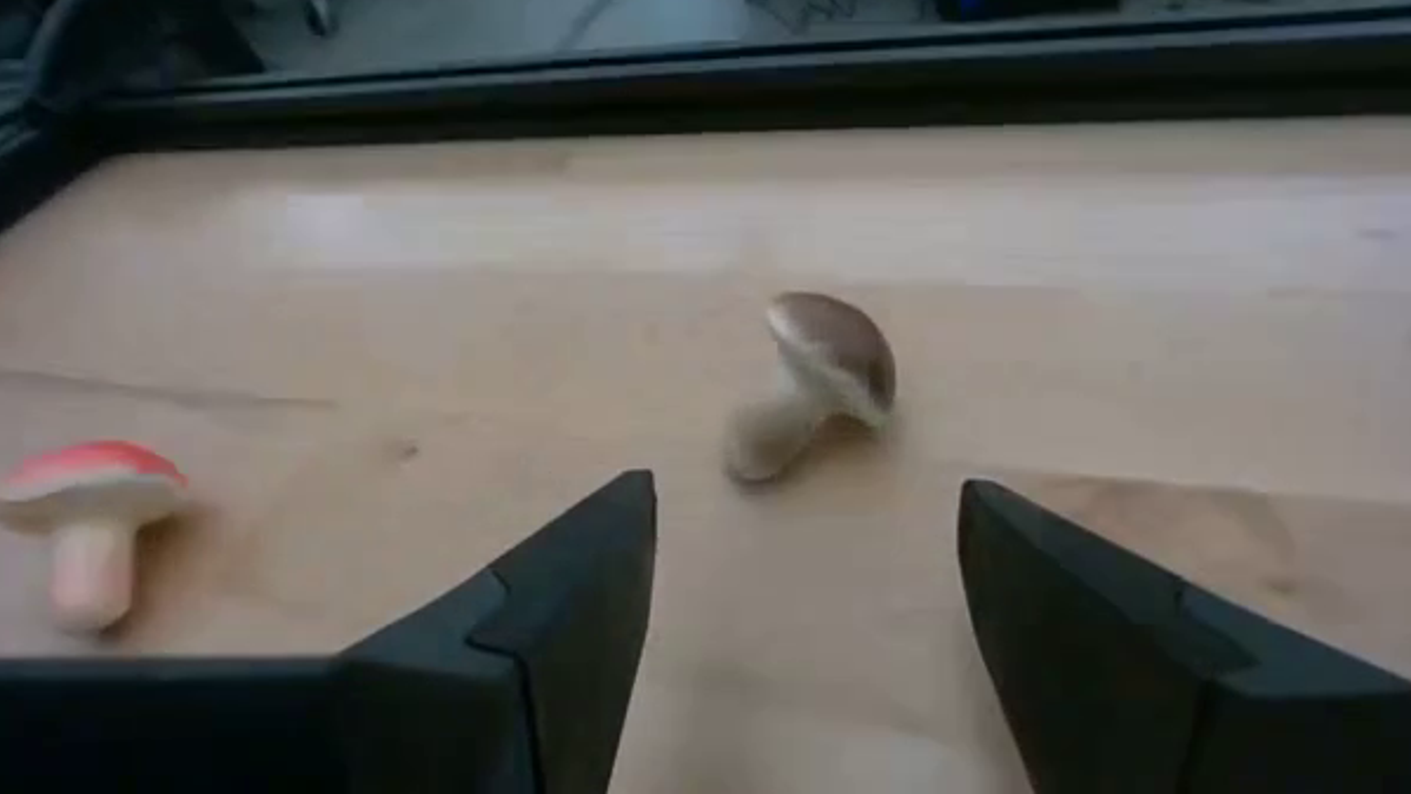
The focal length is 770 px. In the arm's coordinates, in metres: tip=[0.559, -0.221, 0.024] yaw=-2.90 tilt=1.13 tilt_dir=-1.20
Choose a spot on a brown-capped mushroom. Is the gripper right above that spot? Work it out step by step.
Brown-capped mushroom: at (809, 382)
Going straight down, the gripper lands at: (855, 599)
Offset right in the picture ≈ -0.002 m
Offset up in the picture ≈ 0.037 m
Picture right, in the arm's axes = (cos(yaw), sin(yaw)) = (cos(-2.90), sin(-2.90)) = (-0.971, -0.239)
Picture up, in the arm's axes = (-sin(yaw), cos(yaw)) = (0.239, -0.971)
Move = offset right · picture right + offset up · picture up = -0.002 · (-0.971, -0.239) + 0.037 · (0.239, -0.971) = (0.011, -0.035) m
Goal = tip + move = (0.559, -0.221) + (0.011, -0.035) = (0.570, -0.256) m
Distance to move = √(0.011² + (-0.035)²) = 0.037 m
Lined up (within 0.02 m)? 0.037 ≥ 0.02, so no
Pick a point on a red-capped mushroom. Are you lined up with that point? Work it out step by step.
Red-capped mushroom: at (83, 524)
Going straight down, the gripper lands at: (855, 599)
Offset right in the picture ≈ -0.149 m
Offset up in the picture ≈ 0.021 m
Picture right, in the arm's axes = (cos(yaw), sin(yaw)) = (cos(-2.90), sin(-2.90)) = (-0.971, -0.239)
Picture up, in the arm's axes = (-sin(yaw), cos(yaw)) = (0.239, -0.971)
Move = offset right · picture right + offset up · picture up = -0.149 · (-0.971, -0.239) + 0.021 · (0.239, -0.971) = (0.150, 0.015) m
Goal = tip + move = (0.559, -0.221) + (0.150, 0.015) = (0.709, -0.206) m
Distance to move = √(0.150² + 0.015²) = 0.151 m
Lined up (within 0.02 m)? 0.151 ≥ 0.02, so no
